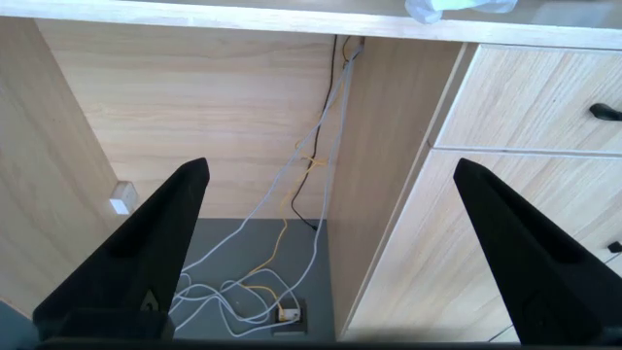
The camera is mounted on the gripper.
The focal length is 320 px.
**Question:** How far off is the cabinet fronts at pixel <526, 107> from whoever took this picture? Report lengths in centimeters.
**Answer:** 32.2

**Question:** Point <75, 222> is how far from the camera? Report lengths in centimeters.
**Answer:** 90.3

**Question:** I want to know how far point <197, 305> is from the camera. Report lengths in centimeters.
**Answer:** 107.2

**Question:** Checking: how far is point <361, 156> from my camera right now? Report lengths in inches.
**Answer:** 29.3

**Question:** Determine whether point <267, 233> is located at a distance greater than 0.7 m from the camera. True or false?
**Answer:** true

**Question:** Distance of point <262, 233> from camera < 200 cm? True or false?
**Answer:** true

